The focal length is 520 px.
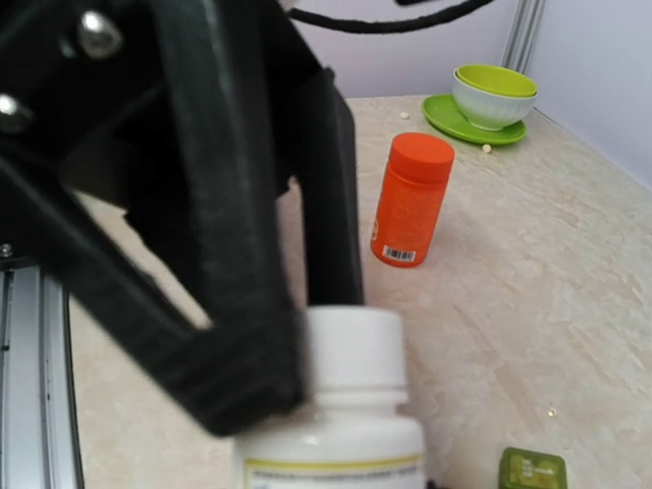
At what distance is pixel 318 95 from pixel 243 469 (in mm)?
88

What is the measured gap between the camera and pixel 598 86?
72.7 centimetres

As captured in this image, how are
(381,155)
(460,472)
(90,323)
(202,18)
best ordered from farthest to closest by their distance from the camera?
(381,155)
(90,323)
(460,472)
(202,18)

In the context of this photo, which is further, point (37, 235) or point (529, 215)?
point (529, 215)

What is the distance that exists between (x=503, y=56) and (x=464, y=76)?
0.236 metres

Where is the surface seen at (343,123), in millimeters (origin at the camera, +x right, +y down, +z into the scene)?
(6, -30, 128)

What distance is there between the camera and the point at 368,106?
2.383ft

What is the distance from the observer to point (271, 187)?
0.074 metres

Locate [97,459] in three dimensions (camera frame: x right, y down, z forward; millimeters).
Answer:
(-133, 128, 281)

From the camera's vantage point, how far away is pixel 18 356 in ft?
1.081

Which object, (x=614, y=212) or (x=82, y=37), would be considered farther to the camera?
(x=614, y=212)

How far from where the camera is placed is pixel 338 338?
0.259ft

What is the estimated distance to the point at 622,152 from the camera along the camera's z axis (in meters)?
0.707

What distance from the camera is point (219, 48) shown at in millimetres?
69

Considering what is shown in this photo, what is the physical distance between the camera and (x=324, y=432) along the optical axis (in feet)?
0.239

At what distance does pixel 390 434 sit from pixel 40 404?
12.11 inches

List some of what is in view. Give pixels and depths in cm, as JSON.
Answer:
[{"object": "white bottle", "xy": [336, 428], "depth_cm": 7.3}, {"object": "orange bottle", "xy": [411, 199], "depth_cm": 40.6}, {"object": "small white label", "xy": [399, 254], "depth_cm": 44.3}, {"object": "small green square", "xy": [532, 472], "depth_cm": 28.0}]

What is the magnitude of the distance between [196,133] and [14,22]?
0.129 feet
